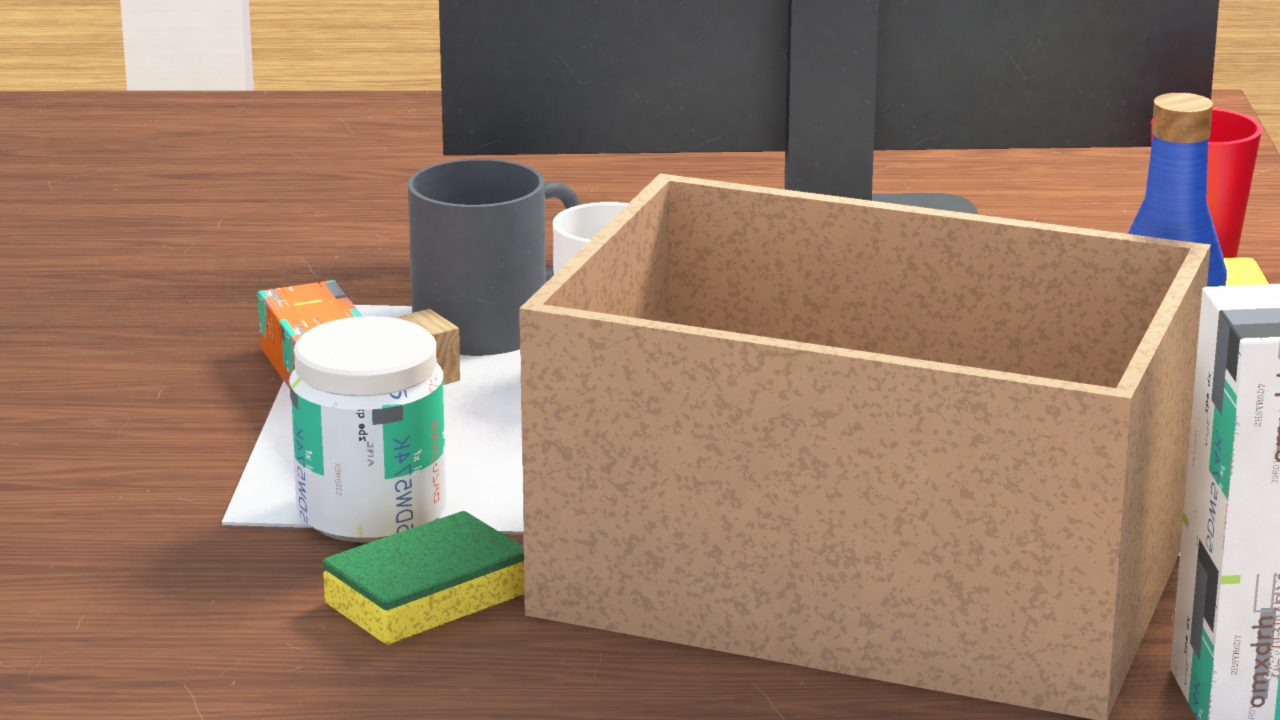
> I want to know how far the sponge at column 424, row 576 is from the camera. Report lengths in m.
1.48
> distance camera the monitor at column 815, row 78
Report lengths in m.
1.87
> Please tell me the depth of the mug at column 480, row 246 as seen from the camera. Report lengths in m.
1.76
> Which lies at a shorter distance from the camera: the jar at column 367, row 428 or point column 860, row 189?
jar at column 367, row 428
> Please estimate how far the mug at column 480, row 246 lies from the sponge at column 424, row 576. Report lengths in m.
0.33
